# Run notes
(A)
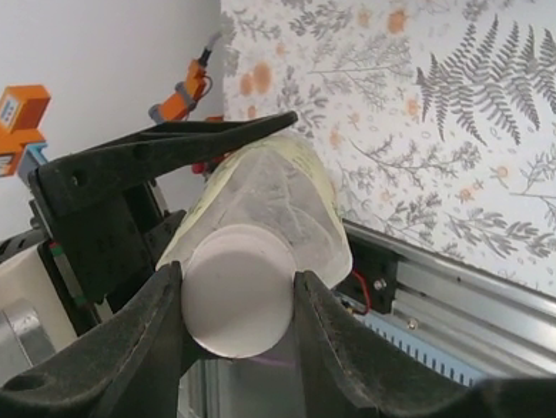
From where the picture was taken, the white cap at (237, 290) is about 14 cm away.
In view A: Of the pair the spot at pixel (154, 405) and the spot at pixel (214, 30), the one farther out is the spot at pixel (214, 30).
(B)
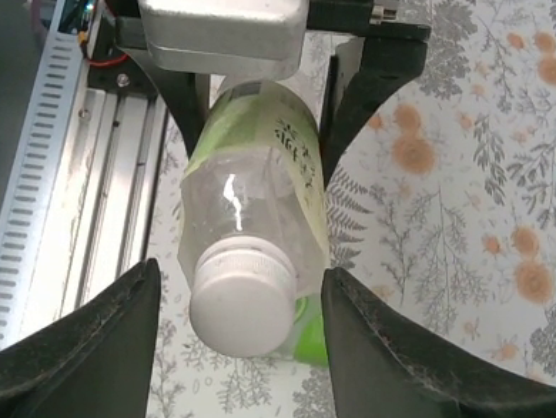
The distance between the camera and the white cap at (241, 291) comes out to 15 cm.
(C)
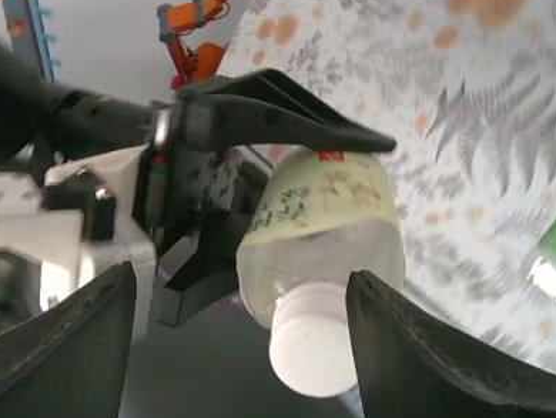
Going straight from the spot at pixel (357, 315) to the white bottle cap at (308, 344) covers 3 cm.
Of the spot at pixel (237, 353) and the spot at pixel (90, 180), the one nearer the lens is the spot at pixel (90, 180).
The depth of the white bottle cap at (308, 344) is 16 cm.
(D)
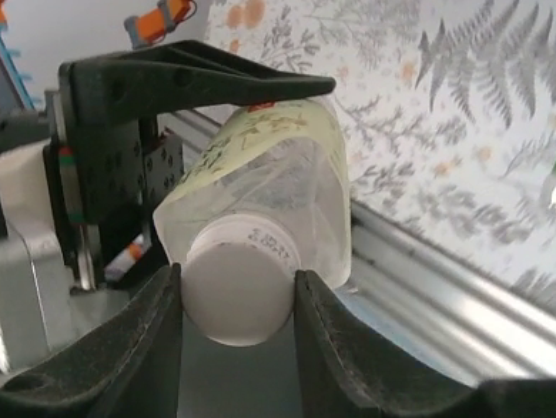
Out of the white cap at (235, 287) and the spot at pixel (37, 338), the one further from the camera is the spot at pixel (37, 338).
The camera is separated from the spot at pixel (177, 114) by 81 cm.
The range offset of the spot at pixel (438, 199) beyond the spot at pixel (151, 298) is 38 cm.
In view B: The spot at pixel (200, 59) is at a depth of 15 cm.
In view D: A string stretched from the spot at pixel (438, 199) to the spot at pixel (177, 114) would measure 44 cm.
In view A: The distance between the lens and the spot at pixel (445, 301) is 54 cm.
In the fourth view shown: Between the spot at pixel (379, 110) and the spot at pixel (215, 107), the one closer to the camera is the spot at pixel (379, 110).
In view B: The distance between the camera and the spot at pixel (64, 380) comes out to 7 cm.
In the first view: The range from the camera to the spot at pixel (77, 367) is 8 cm.
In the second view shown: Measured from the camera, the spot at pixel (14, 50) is 54 cm away.
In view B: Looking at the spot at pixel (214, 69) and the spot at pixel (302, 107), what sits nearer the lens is the spot at pixel (214, 69).
